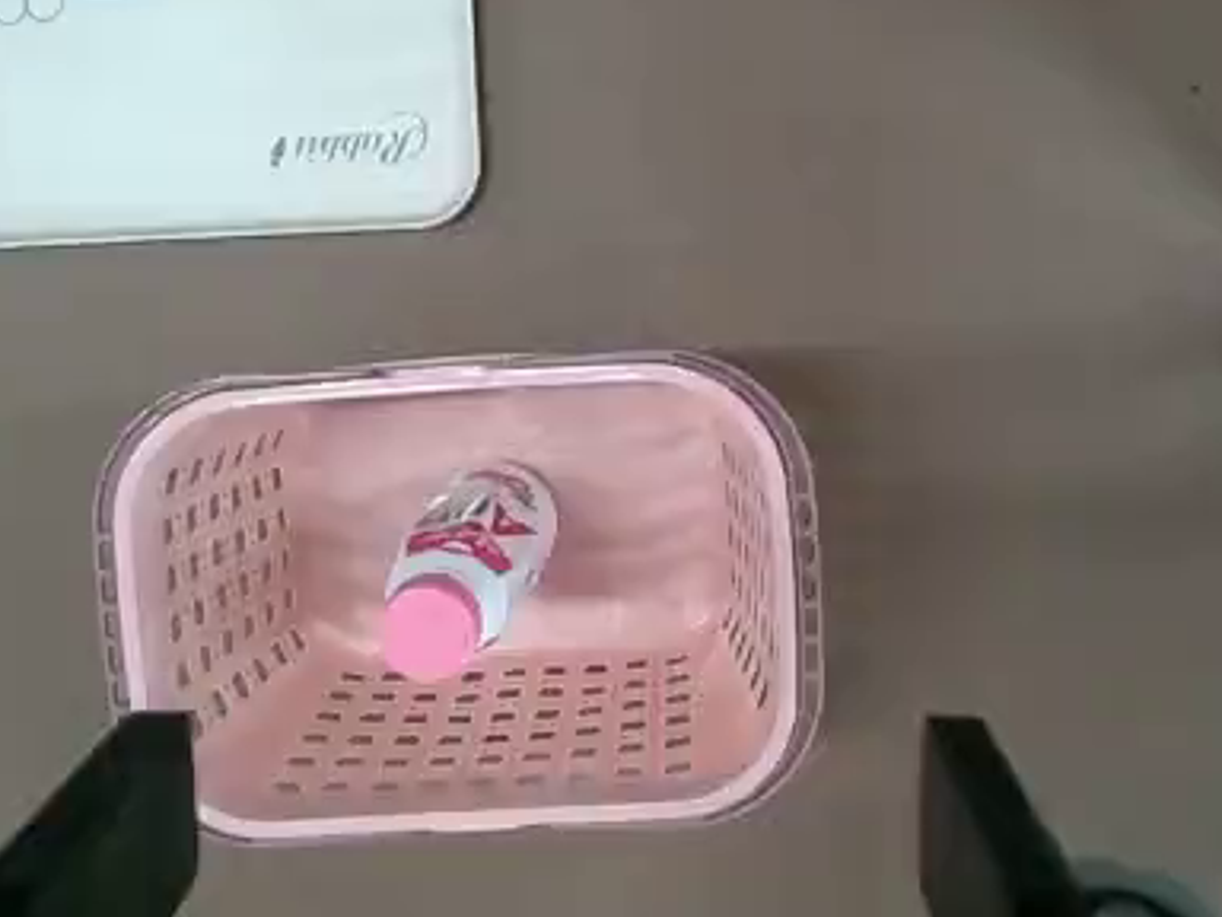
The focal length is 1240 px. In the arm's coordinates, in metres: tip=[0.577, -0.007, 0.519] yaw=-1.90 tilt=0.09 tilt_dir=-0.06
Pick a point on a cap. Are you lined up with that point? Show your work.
Cap: at (431, 616)
Where the gripper would land: (655, 384)
Offset right in the picture ≈ -0.083 m
Offset up in the picture ≈ -0.073 m
Picture right, in the arm's axes = (cos(yaw), sin(yaw)) = (cos(-1.90), sin(-1.90)) = (-0.323, -0.946)
Picture up, in the arm's axes = (-sin(yaw), cos(yaw)) = (0.946, -0.323)
Move = offset right * picture right + offset up * picture up = -0.083 * (-0.323, -0.946) + (-0.073) * (0.946, -0.323) = (-0.042, 0.102) m
Goal = tip + move = (0.577, -0.007) + (-0.042, 0.102) = (0.535, 0.095) m
Distance to move = sqrt((-0.042)^2 + 0.102^2) = 0.110 m
Lined up (within 0.02 m)? 0.110 >= 0.02, so no
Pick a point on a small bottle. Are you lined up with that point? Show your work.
Small bottle: at (475, 552)
Where the gripper would land: (655, 384)
Offset right in the picture ≈ -0.073 m
Offset up in the picture ≈ -0.057 m
Picture right, in the arm's axes = (cos(yaw), sin(yaw)) = (cos(-1.90), sin(-1.90)) = (-0.323, -0.946)
Picture up, in the arm's axes = (-sin(yaw), cos(yaw)) = (0.946, -0.323)
Move = offset right * picture right + offset up * picture up = -0.073 * (-0.323, -0.946) + (-0.057) * (0.946, -0.323) = (-0.030, 0.087) m
Goal = tip + move = (0.577, -0.007) + (-0.030, 0.087) = (0.547, 0.080) m
Distance to move = sqrt((-0.030)^2 + 0.087^2) = 0.092 m
Lined up (within 0.02 m)? 0.092 >= 0.02, so no
